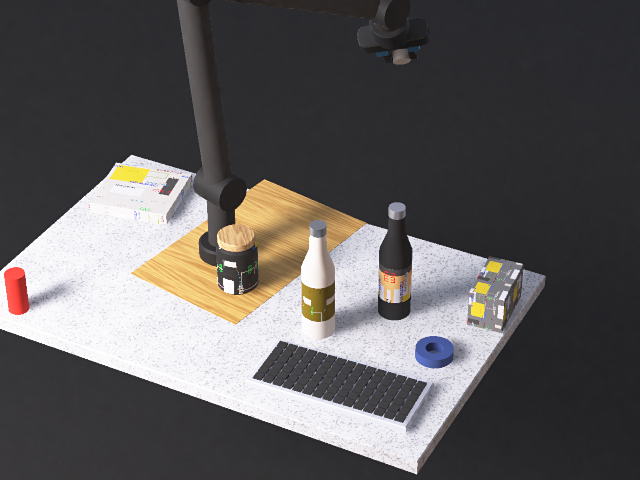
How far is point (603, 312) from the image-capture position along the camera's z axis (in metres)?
4.150

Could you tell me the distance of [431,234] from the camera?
4421mm

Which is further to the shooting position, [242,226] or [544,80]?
[544,80]

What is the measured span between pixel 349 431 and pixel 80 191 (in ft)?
6.343

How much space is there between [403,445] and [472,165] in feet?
6.476

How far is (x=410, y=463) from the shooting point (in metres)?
2.792

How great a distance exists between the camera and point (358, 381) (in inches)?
115.15

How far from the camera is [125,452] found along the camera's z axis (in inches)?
147.34

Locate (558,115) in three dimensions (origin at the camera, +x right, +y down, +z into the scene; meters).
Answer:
(0.693, -0.362, 4.908)

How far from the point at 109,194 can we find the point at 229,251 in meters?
0.403

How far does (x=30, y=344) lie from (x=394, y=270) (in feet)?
4.377

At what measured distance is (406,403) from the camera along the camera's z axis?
2878mm

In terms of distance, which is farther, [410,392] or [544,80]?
[544,80]

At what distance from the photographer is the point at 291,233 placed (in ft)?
10.873

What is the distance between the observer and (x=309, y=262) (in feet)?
9.728

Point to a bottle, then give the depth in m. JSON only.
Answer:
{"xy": [395, 267], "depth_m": 3.021}

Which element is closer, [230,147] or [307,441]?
[307,441]

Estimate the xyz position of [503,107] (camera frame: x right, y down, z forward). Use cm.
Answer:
(53.7, -38.8, 494.5)
